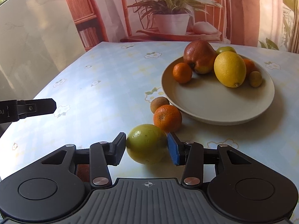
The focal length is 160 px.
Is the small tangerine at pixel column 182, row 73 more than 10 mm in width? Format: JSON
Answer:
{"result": true}
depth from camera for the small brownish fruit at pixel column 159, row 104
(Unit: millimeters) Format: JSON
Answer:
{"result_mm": 217}
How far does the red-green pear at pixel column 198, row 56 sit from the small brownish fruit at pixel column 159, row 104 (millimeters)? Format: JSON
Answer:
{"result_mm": 113}
